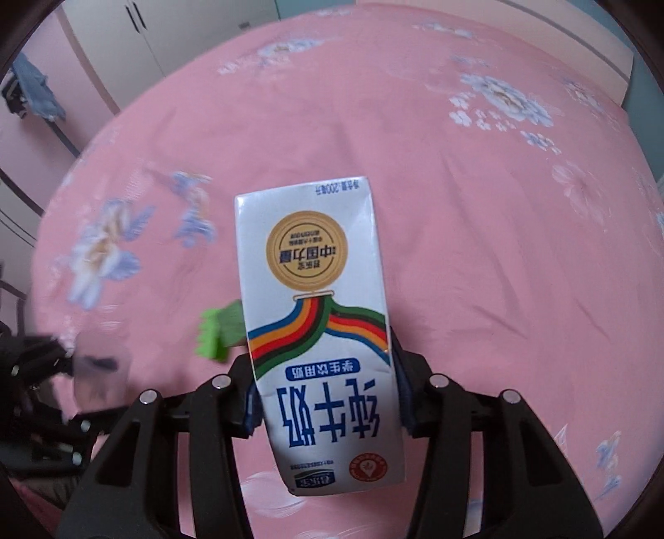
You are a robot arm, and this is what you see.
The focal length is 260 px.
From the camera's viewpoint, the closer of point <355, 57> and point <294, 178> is point <294, 178>.
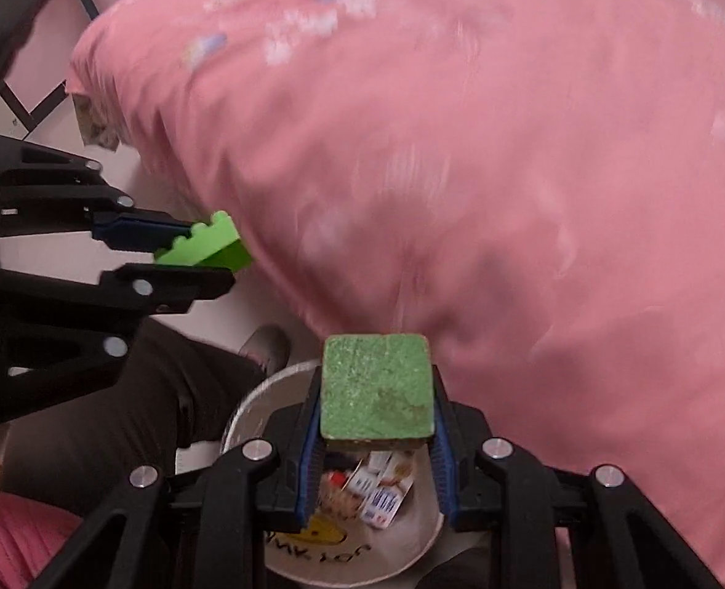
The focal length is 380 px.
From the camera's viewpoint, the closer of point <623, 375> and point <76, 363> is point <76, 363>.
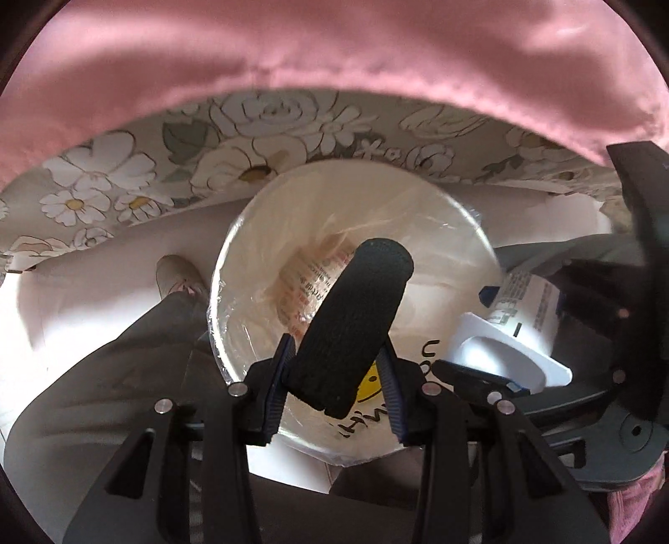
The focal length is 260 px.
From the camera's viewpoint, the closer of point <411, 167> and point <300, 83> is point <300, 83>.
